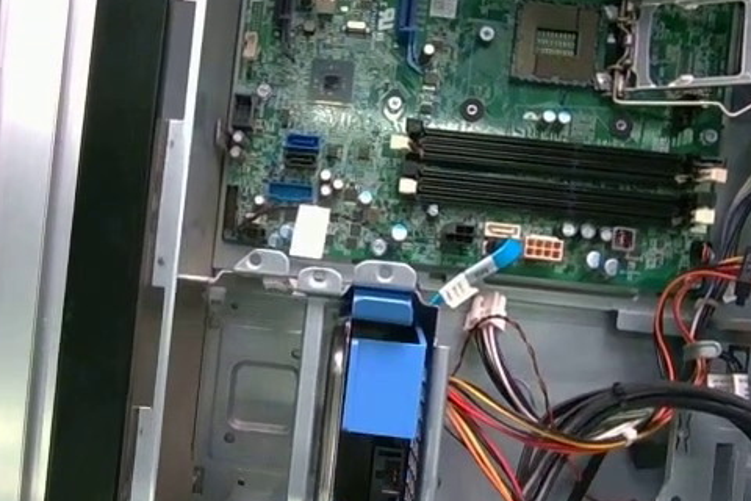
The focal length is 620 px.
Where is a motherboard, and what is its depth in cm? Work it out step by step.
Position in the image: (456, 82)
Edge pixels: (238, 62), (725, 107)
Size in the image = sqrt((725 - 238)**2 + (107 - 62)**2) = 489 px
True size ~ 24.2 cm
Distance from the camera = focal length * true size / size in the image = 620 * 24.2 / 489 = 30.7 cm
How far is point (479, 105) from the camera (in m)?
0.308
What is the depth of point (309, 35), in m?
0.309
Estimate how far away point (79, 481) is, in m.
0.158
